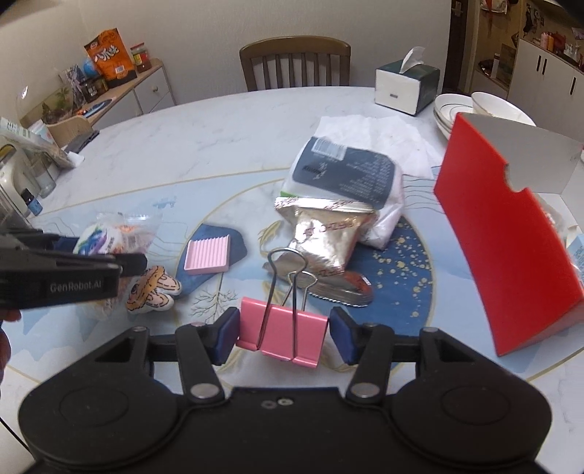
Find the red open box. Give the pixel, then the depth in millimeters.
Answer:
(511, 255), 158 millimeters

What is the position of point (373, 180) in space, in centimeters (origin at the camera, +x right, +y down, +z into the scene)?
(7.7, -6.1, 22.9)

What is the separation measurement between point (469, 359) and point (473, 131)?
21.5 cm

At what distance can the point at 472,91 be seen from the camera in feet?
6.706

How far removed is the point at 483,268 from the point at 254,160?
0.997ft

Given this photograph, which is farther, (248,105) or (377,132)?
(248,105)

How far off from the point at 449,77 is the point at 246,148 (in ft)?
10.105

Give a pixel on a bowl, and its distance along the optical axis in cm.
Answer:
(467, 106), 35.1 cm

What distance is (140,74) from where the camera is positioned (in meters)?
0.833

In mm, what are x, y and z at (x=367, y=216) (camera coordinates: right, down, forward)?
(69, -28, 225)

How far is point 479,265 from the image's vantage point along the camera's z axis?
0.207m

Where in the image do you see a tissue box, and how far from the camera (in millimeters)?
(405,86), 373 millimeters

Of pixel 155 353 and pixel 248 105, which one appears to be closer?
pixel 155 353

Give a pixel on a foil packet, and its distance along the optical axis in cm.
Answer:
(325, 244), 20.8 cm

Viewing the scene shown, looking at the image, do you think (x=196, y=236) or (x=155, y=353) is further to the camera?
(x=196, y=236)

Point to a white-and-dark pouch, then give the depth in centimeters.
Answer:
(347, 179), 23.8 centimeters

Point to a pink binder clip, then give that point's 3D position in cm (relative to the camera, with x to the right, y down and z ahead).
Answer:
(283, 328), at (-0.1, 4.0, 13.3)

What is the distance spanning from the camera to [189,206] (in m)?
0.313

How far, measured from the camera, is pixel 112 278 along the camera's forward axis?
0.424 feet

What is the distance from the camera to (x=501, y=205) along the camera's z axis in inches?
6.53

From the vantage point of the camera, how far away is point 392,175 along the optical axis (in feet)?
0.746

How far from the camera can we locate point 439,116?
318 millimetres

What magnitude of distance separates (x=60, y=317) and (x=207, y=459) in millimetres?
322
